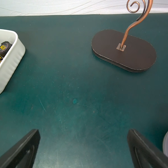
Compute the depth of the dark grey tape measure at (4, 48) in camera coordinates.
34.8 cm or so.
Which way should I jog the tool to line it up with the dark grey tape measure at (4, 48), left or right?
Left.
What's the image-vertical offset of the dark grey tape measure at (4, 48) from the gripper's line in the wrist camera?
You need 3.6 cm up.
